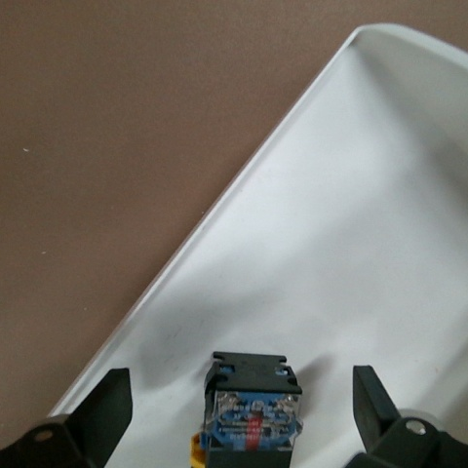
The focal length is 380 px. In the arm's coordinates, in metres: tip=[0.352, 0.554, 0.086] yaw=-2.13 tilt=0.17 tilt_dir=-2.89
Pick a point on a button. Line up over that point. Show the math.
Button: pixel (251, 410)
Spot straight below the gripper: (241, 372)
Offset right in the image ~ 0.002 m
Offset up in the image ~ 0.000 m
Image right, in the arm's axes = (cos(yaw), sin(yaw)) = (cos(-2.13), sin(-2.13)) = (-0.531, -0.848)
Image up, in the arm's axes = (-sin(yaw), cos(yaw)) = (0.848, -0.531)
Move = offset right * image right + offset up * image up = 0.002 * (-0.531, -0.848) + 0.000 * (0.848, -0.531) = (-0.001, -0.002) m
New position = tip + move = (0.352, 0.554) + (-0.001, -0.002) = (0.351, 0.552) m
Length of the move = sqrt((-0.001)**2 + (-0.002)**2) = 0.002 m
Already lined up (within 0.02 m)? 0.002 < 0.02, so yes
